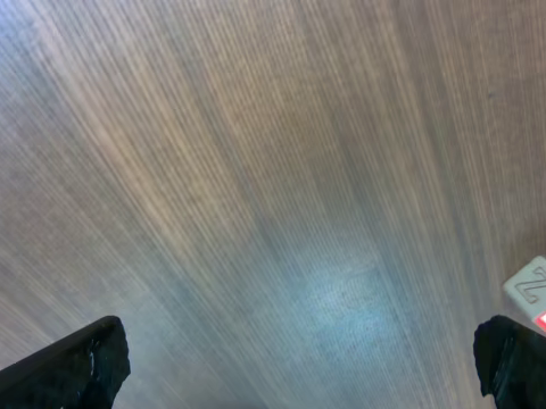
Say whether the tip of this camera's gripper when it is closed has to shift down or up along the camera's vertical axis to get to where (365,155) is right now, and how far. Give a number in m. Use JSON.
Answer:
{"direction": "up", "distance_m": 0.058}

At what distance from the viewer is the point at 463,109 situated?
166 millimetres

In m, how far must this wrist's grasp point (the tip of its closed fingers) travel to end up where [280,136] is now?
0.10

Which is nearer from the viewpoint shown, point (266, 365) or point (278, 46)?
point (278, 46)

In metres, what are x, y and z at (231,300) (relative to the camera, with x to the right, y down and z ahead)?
(-0.023, 0.054, 0.211)

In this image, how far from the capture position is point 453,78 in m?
0.16

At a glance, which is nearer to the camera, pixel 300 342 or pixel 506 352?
pixel 506 352

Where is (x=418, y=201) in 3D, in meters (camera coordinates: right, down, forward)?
(0.076, -0.001, 0.188)

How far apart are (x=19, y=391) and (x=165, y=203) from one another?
0.395 ft

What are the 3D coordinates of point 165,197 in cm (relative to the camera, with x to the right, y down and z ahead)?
(-5.0, -0.3, 18.0)

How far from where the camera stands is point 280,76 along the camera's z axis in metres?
0.16

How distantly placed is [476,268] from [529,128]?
0.281 ft

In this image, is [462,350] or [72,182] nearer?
[72,182]

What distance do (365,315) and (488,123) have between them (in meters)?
0.13

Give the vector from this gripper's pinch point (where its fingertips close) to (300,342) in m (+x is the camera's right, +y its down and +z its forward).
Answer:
(0.009, 0.052, 0.134)

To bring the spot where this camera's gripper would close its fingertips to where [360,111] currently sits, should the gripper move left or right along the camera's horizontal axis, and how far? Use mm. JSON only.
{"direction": "right", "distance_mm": 31}

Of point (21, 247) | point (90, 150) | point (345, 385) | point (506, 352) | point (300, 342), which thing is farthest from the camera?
point (345, 385)

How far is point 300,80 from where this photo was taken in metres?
0.16

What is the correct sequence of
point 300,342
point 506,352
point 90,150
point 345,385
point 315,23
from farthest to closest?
point 345,385 → point 300,342 → point 90,150 → point 315,23 → point 506,352

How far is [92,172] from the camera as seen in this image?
0.569 ft

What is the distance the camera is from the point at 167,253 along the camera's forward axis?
19.5 centimetres

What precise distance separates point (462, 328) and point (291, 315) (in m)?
0.12

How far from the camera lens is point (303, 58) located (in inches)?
6.09

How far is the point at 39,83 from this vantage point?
15.6 cm

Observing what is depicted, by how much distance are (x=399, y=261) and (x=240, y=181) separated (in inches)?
3.98

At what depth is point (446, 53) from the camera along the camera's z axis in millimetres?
155

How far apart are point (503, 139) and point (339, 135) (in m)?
0.08
